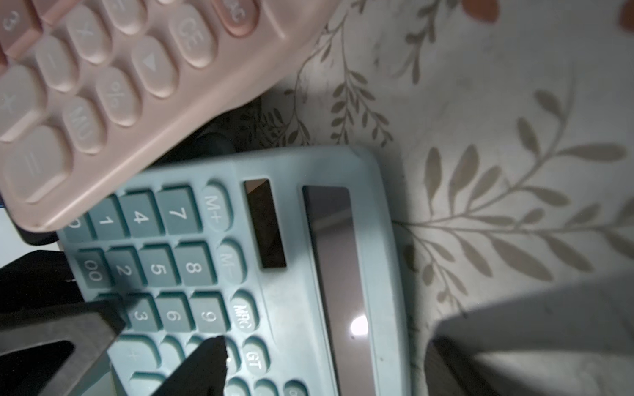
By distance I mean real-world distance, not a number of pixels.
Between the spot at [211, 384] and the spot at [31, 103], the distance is 9.8 centimeters.
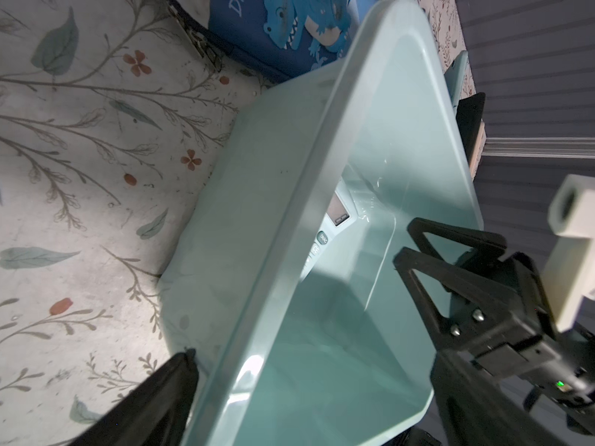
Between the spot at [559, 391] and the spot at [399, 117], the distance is 21.7 centimeters.
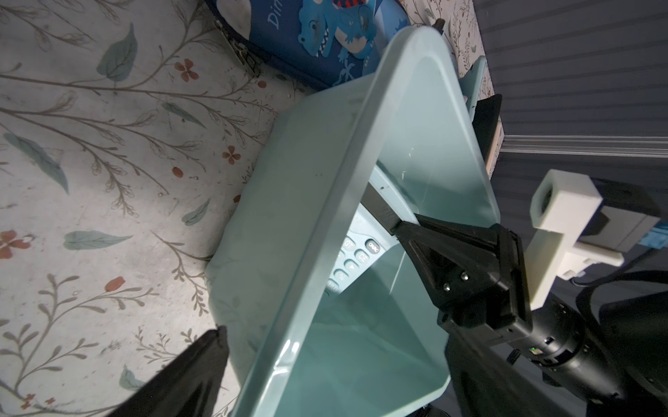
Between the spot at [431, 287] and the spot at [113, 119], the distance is 26.8 centimeters.
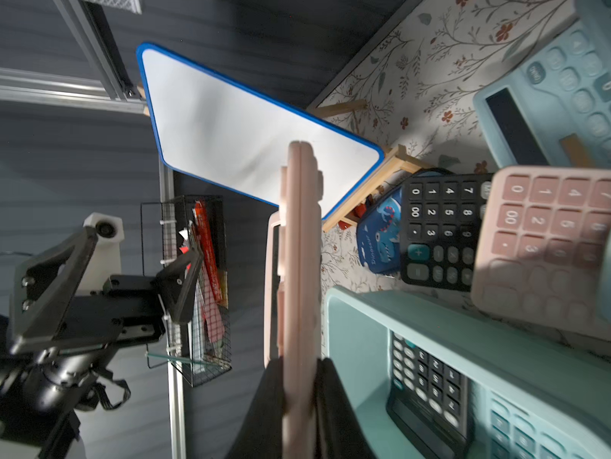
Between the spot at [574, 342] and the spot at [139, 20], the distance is 67.6 centimeters.
